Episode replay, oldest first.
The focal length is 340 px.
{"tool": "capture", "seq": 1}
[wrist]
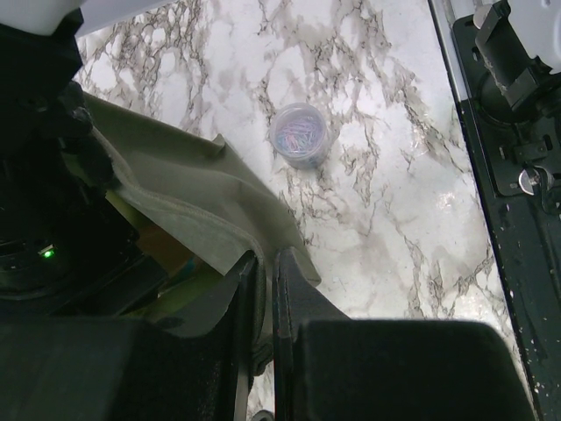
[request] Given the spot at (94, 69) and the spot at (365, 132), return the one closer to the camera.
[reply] spot at (365, 132)
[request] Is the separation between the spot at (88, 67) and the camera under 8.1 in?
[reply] No
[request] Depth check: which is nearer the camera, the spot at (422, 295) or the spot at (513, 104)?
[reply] spot at (513, 104)
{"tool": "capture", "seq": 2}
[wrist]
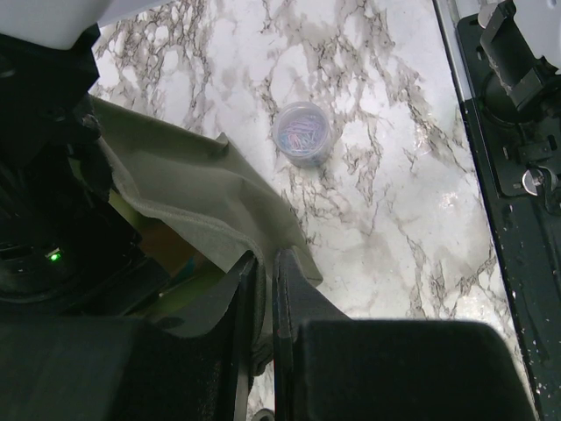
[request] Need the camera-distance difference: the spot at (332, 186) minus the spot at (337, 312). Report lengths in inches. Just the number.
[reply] 12.3
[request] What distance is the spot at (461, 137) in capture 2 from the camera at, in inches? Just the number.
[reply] 14.4
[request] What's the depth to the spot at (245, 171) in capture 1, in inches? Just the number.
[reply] 16.3
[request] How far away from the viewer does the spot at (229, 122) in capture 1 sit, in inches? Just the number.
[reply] 17.0
